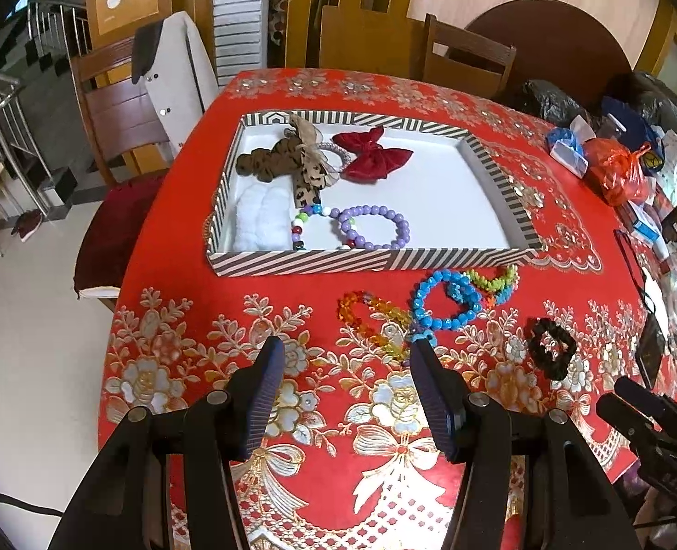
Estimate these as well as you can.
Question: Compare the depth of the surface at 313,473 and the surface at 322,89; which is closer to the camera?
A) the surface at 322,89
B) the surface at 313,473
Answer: B

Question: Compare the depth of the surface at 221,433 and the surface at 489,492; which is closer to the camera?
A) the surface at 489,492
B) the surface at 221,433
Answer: A

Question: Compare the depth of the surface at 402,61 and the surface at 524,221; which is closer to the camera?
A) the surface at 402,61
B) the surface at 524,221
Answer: B

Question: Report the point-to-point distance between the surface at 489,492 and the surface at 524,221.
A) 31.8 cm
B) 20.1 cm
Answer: A

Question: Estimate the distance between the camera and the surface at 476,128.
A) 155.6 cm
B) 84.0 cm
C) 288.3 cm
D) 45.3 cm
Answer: D

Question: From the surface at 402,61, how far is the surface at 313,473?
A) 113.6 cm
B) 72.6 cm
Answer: A

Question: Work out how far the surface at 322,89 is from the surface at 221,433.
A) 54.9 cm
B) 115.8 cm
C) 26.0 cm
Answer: A

